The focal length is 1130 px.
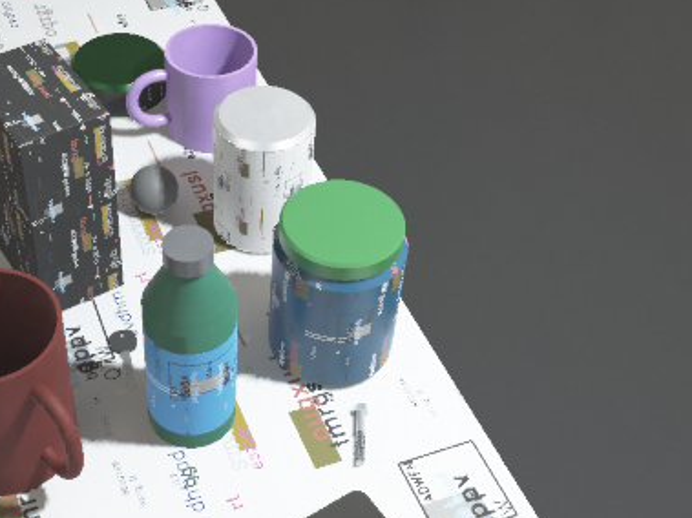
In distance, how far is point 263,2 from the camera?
2.58 meters

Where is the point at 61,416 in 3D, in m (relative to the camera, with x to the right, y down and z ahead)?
(-0.161, 0.089, 0.635)

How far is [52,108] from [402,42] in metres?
1.87

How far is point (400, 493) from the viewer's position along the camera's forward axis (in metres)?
0.73

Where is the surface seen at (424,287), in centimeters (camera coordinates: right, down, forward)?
(13.5, 4.8, 200.3)

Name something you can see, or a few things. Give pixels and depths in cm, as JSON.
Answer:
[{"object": "ball", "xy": [154, 188], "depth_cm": 85.6}, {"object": "jar", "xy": [336, 281], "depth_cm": 70.6}, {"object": "key", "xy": [125, 347], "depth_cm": 78.5}]

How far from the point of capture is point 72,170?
28.47 inches

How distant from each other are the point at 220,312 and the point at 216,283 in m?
0.02

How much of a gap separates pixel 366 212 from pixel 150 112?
31.8 cm

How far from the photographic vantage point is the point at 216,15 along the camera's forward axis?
108.0 centimetres

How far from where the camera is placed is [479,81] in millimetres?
2433

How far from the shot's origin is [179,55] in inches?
36.87

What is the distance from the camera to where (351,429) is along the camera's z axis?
75.9cm

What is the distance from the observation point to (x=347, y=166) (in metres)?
2.21
